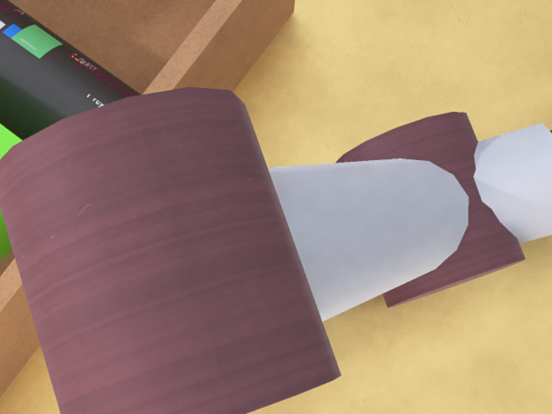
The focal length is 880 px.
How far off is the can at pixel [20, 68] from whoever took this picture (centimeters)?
51.0
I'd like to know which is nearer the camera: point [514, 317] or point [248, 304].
point [248, 304]
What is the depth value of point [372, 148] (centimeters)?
46.1
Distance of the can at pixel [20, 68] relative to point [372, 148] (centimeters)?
21.1
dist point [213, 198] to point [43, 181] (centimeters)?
4.4
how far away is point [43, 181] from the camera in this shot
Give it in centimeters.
22.4
